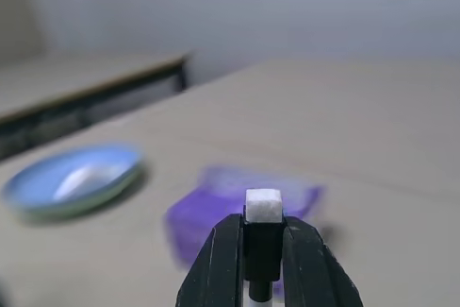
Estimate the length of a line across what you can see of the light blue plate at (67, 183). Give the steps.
Physical size ≈ 18.3 cm
Edges: (7, 203), (140, 161)
Size in the image = √((140 − 7)² + (203 − 161)²) = 139 px
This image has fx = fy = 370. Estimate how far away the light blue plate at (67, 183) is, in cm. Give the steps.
Depth = focal length × physical size ÷ size in the image = 370 × 18.3 ÷ 139 = 48.7 cm
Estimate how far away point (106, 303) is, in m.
0.338
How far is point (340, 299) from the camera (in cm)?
8.6
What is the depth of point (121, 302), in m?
0.335
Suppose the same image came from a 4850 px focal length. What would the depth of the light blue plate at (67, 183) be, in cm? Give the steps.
Depth = focal length × physical size ÷ size in the image = 4850 × 18.3 ÷ 139 = 638.5 cm
